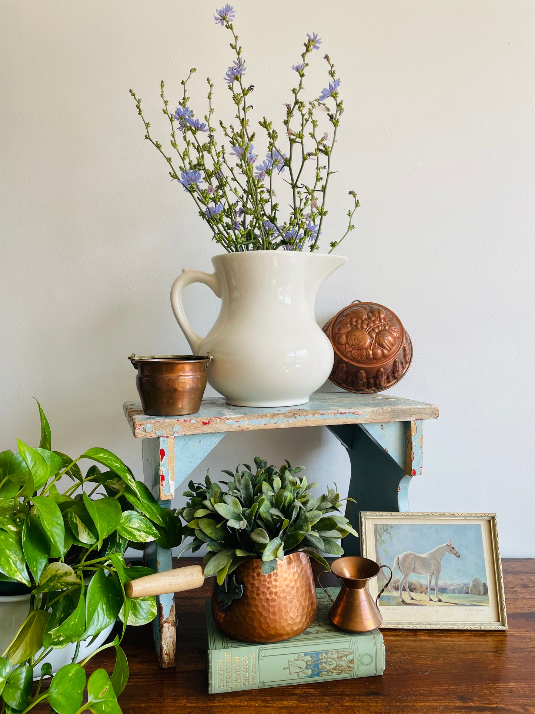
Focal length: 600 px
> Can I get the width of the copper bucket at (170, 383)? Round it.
From the image, the width of the copper bucket at (170, 383) is estimated at 9cm.
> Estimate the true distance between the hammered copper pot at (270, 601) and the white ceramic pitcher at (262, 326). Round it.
The white ceramic pitcher at (262, 326) lies at a distance from the hammered copper pot at (270, 601) of about 34cm.
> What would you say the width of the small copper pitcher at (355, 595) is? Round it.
The small copper pitcher at (355, 595) is approximately 7cm in width.
